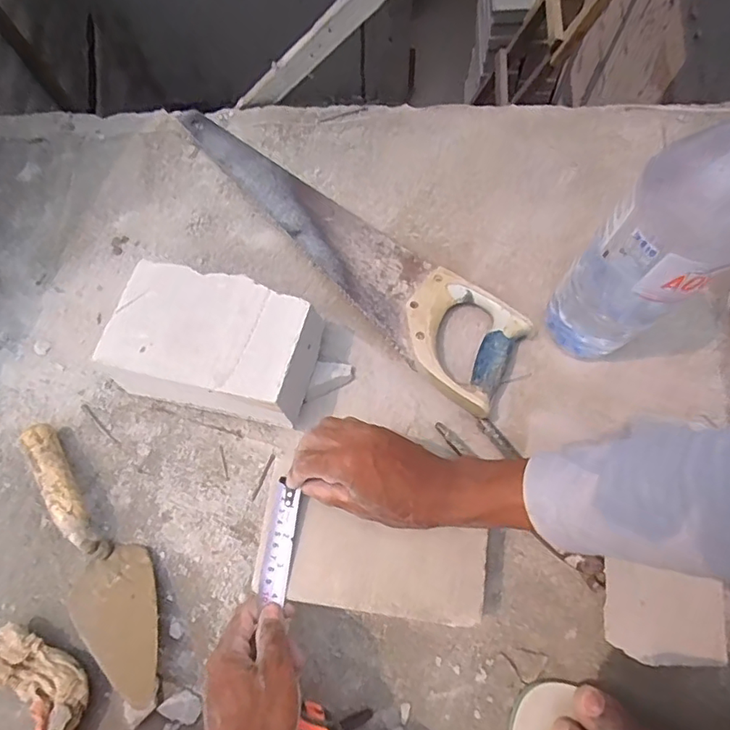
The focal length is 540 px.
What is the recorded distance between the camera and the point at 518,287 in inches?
24.77

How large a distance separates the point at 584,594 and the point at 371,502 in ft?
0.861

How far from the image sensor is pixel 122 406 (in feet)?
1.975

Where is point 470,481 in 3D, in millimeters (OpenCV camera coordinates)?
(81, 89, 419)

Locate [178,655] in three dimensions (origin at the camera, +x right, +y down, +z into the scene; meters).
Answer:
(-0.181, 0.281, 0.527)

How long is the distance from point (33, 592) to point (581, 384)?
609 millimetres

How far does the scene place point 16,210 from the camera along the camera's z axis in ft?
2.216

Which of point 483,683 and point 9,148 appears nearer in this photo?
point 483,683

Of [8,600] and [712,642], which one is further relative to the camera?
[8,600]

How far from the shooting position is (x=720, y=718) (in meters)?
0.510

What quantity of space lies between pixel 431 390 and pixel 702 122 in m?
0.487

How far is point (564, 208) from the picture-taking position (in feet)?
2.203

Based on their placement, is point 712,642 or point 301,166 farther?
point 301,166

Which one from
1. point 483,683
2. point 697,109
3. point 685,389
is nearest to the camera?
point 483,683

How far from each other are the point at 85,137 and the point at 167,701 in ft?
2.210

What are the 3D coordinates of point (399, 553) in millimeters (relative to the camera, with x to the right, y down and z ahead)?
(30, 163, 470)

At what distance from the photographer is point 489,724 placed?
1.630ft

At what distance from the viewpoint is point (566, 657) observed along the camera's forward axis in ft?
1.683

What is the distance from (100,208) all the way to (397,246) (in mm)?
374

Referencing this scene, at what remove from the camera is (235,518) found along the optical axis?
1.848ft

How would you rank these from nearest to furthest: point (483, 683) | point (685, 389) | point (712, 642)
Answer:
point (712, 642), point (483, 683), point (685, 389)

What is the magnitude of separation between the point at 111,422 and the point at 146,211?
265 millimetres

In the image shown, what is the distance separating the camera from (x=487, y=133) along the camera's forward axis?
0.690 m
